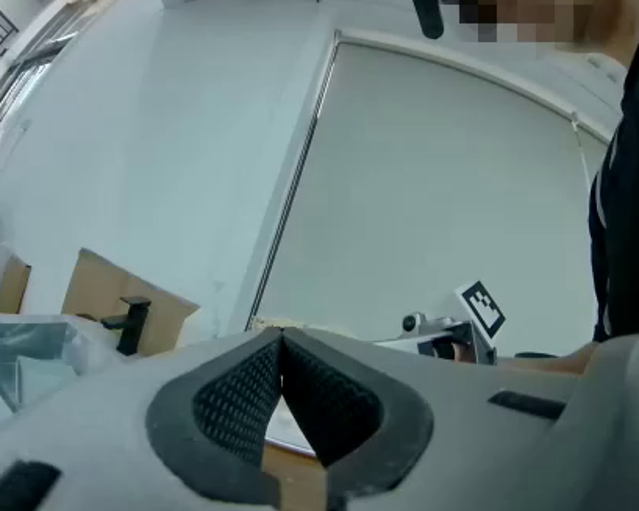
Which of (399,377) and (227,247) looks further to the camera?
(227,247)

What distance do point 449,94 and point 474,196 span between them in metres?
0.644

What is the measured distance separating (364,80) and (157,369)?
1473 millimetres

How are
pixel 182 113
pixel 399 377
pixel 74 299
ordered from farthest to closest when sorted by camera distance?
1. pixel 182 113
2. pixel 74 299
3. pixel 399 377

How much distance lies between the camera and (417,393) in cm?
6.6

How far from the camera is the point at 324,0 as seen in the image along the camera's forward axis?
94.7cm

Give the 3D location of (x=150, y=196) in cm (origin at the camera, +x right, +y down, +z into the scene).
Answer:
(-63.4, -20.8, 72.4)

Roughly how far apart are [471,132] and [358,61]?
29.98 inches

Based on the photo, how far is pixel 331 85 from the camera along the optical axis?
42.26 inches

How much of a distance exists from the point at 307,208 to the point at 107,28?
7.950 feet

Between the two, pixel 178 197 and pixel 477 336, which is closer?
pixel 477 336

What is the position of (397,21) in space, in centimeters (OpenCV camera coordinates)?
(56.8, -141.8, 102.6)

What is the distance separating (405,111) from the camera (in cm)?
107.5

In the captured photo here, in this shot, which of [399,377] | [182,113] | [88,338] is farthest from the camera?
[182,113]

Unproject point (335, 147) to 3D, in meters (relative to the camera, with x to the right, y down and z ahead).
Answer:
(0.083, -0.492, 1.013)

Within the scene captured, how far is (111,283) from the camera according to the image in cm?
64.5

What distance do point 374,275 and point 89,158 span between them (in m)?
1.412

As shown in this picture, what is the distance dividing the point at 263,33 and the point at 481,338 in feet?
4.857

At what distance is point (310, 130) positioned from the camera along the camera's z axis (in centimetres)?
100.7

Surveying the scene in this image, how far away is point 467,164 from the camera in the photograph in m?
1.052

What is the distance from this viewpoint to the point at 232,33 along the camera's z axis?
0.879m

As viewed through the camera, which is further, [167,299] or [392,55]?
[392,55]

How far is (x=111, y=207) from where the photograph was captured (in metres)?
0.705
